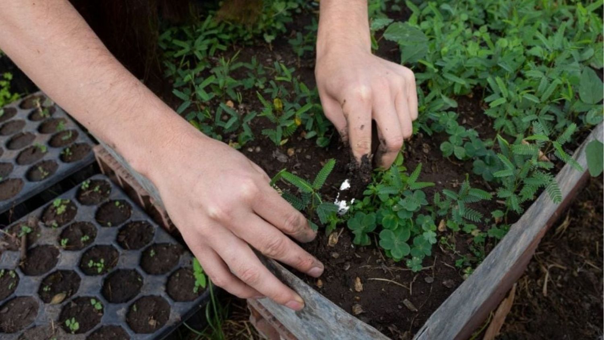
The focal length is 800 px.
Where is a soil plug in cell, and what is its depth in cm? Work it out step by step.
Position in the image: (81, 314)
Endpoints: (61, 325), (101, 303)
Span in pixels = √((101 − 61)² + (325 − 303)²) = 46 px
Physical span ≈ 3.8 cm
Depth = focal length × physical span / span in pixels = 800 × 3.8 / 46 = 66.1 cm
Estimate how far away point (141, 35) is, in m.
0.669
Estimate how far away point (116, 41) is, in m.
0.680
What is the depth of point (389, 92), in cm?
56.1
